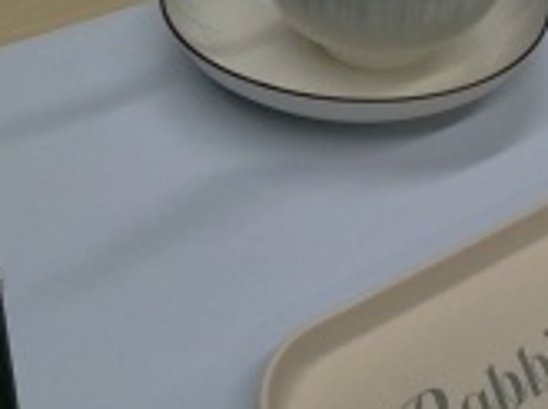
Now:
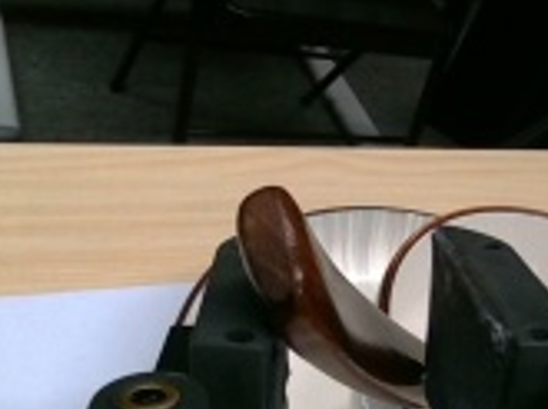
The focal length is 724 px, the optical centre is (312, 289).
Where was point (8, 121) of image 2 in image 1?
hidden
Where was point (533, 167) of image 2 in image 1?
out of view
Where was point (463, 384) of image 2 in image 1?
on the gripper
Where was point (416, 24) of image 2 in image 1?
out of view
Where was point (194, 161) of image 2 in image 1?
out of view
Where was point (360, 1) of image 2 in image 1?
out of view
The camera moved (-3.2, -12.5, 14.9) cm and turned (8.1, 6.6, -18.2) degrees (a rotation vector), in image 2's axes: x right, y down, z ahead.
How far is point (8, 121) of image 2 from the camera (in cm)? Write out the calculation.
Match in image 1: hidden, so can't triangulate
Estimated depth ≈ 122.4 cm
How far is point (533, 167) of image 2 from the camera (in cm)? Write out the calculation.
Match in image 1: out of view, so can't triangulate
Estimated depth ≈ 42.6 cm
